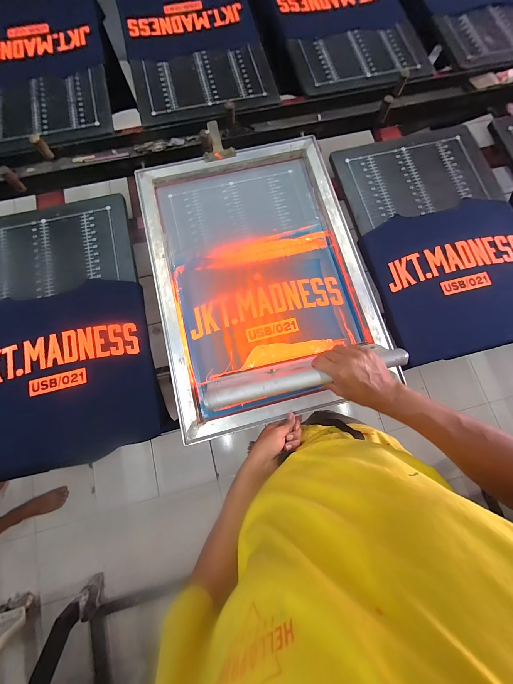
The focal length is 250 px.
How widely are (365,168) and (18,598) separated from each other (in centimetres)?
204.9

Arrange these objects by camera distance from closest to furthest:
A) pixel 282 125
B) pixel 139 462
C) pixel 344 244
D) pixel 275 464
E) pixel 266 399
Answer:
pixel 275 464 < pixel 266 399 < pixel 344 244 < pixel 282 125 < pixel 139 462

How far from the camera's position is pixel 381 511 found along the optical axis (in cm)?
24.2

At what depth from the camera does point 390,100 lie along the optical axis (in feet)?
2.011

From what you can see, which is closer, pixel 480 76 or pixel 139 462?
pixel 480 76

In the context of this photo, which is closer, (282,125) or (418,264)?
(418,264)

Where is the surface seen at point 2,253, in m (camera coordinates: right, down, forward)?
(-0.601, -0.210, 0.582)

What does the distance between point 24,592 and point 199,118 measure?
6.391 ft

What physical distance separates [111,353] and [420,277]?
72.8cm

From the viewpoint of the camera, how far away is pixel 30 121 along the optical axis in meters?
0.658

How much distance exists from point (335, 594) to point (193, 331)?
47.2 cm

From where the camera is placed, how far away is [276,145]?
62.3 cm

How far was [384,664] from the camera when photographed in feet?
0.473

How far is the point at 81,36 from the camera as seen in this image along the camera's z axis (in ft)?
2.361

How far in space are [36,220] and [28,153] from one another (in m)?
0.182

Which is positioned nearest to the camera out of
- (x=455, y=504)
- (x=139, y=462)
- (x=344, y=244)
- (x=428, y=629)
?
(x=428, y=629)

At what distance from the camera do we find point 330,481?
1.022 ft

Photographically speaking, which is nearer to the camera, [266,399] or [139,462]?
[266,399]

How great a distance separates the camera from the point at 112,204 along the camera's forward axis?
2.013ft

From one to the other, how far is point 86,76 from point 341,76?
718 millimetres

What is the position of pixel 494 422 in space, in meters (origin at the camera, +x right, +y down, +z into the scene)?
(1.145, 0.389, 1.182)

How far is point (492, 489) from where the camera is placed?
33.4 cm

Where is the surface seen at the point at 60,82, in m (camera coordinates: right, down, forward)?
(-0.542, -0.718, 0.679)
